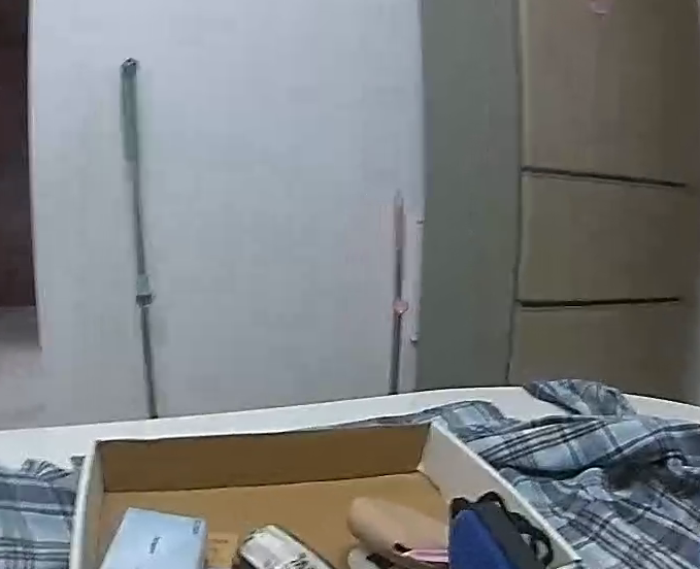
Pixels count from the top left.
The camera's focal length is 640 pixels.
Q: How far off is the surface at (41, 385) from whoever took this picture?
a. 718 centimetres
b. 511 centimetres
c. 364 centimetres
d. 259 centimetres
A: d.
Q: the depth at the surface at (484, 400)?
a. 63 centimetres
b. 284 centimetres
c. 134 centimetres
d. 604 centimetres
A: a.
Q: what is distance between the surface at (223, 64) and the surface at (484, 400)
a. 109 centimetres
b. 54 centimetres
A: a.
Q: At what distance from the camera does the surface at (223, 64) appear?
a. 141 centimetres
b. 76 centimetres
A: a.
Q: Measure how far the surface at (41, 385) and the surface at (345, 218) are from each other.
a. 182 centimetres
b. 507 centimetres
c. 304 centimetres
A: a.
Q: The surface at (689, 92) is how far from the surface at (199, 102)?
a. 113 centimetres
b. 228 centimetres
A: a.
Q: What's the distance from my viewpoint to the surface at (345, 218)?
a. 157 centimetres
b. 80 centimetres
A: a.
